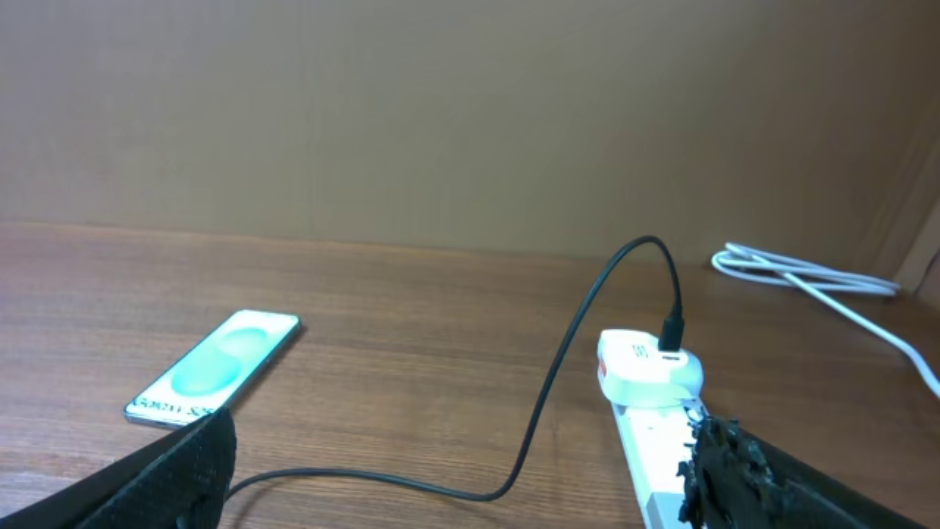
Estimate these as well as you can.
Prompt: Looking at the image, how far left or right of the fingertips is the phone at <200, 384> (mm)?
Response: left by 204 millimeters

Prompt: Quick check: fingertips to the phone at <200, 384>, along the approach axis, how far (mm)?
Response: around 218 millimeters

